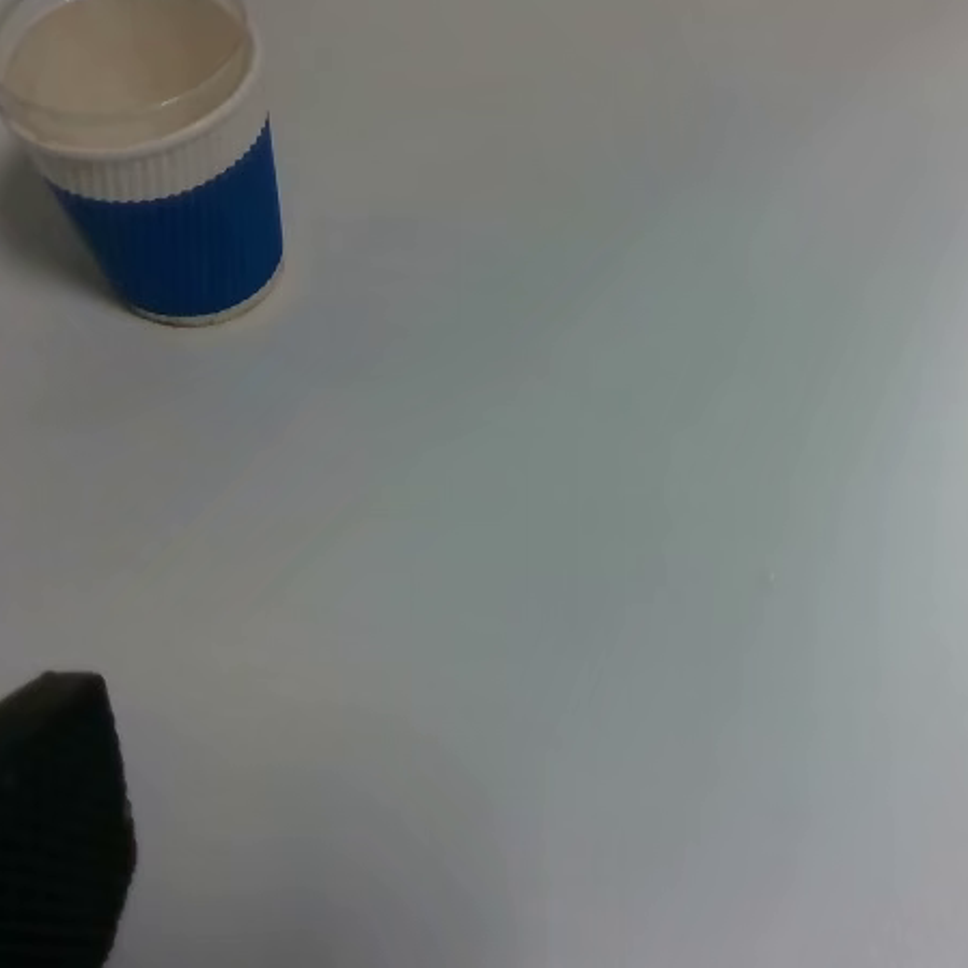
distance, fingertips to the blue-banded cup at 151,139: 30 centimeters.
